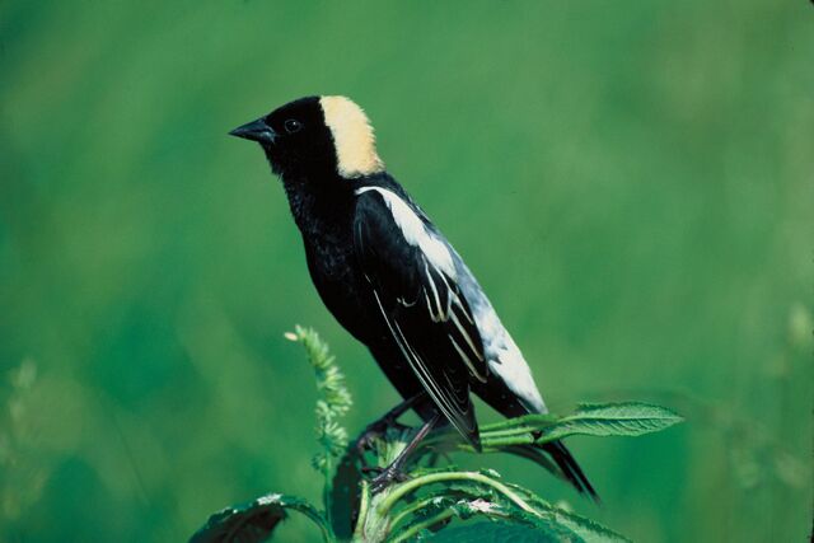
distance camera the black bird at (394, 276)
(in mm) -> about 544 mm
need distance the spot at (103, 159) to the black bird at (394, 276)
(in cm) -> about 14.5 cm
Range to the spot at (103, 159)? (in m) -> about 0.618 m
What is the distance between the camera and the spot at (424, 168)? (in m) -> about 0.691 m
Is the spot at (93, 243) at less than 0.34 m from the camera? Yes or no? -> no
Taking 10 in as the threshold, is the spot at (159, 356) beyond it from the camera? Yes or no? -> yes
